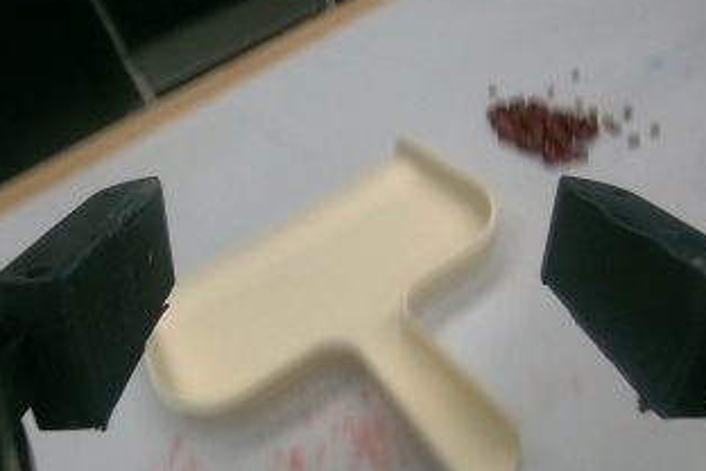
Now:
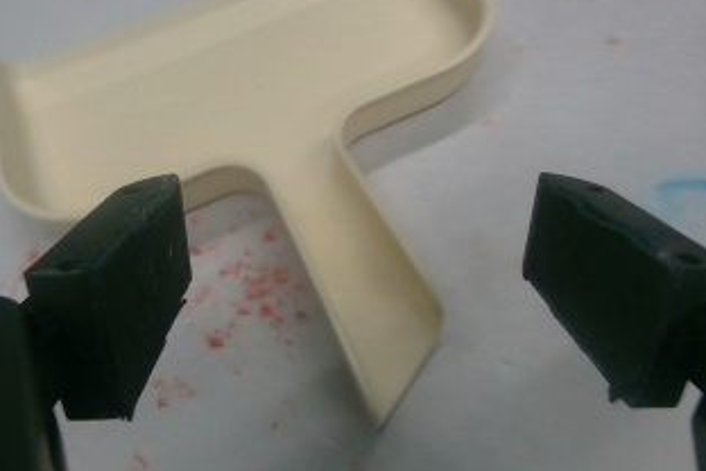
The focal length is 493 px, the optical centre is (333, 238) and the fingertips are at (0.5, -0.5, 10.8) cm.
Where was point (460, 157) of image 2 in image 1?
[500, 308]
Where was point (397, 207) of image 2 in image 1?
[460, 355]
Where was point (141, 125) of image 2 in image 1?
[250, 324]
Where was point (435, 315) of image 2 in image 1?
[511, 433]
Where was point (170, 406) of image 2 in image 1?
out of view
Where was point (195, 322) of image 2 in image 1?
out of view
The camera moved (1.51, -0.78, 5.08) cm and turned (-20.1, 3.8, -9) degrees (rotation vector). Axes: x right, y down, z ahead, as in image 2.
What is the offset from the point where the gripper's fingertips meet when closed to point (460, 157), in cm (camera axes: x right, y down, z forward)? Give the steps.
Match in image 1: (500, 308)
Lens distortion: small
Corrected for the turn = (500, 308) rotated by (20.1, -3.8, 9) degrees = (465, 157)
Parallax in x = 465 - 460 = 5 px, too small to triangulate
Depth by eye: about 16.5 cm
Right of the camera = (x - centre x) * depth / focal length = (460 - 333) * 16.5 / 493 = 4.3 cm
Down from the camera = (y - centre y) * depth / focal length = (157 - 238) * 16.5 / 493 = -2.7 cm
From the fingertips = (right, down, depth) - fingertips = (4.3, -2.7, 16.5) - (0.5, -0.5, 10.8) = (3.8, -2.2, 5.7) cm
Between the fingers? no
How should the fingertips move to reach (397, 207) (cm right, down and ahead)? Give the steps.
Match in image 1: (460, 355)
Lens distortion: small
Corrected for the turn = (460, 355) rotated by (20.1, -3.8, 9) degrees = (417, 195)
Parallax in x = 417 - 397 = 20 px
Pixels from centre = 417 - 333 = 84 px
Depth = (focal length * move right - pixels from centre * move ahead) / parallax = (493 * 1.51 - 84 * 5.08) / 20 = (744.43 - 426.72) / 20 = 317.71 / 20 = 15.9 cm
Right of the camera = (x - centre x) * depth / focal length = (397 - 333) * 15.9 / 493 = 2.1 cm
Down from the camera = (y - centre y) * depth / focal length = (207 - 238) * 15.9 / 493 = -1.0 cm
From the fingertips = (right, down, depth) - fingertips = (2.1, -1.0, 15.9) - (0.5, -0.5, 10.8) = (1.6, -0.5, 5.1) cm
Between the fingers? no
